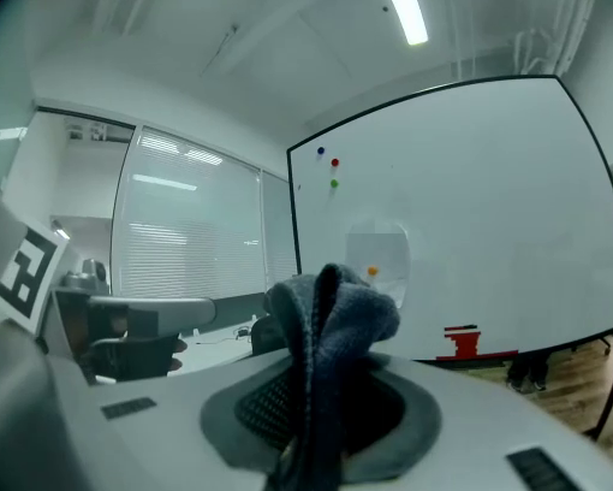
<question>Hey, which is nearer the camera, the spot at pixel (225, 111) or the spot at pixel (332, 216)?</question>
<answer>The spot at pixel (332, 216), I think.</answer>
<question>How far away does the spot at pixel (194, 255) sit from the point where this was shot?</question>
<answer>About 1336 millimetres.</answer>
<question>Depth to the spot at pixel (253, 105), please.</question>
<answer>Depth: 2045 millimetres.</answer>
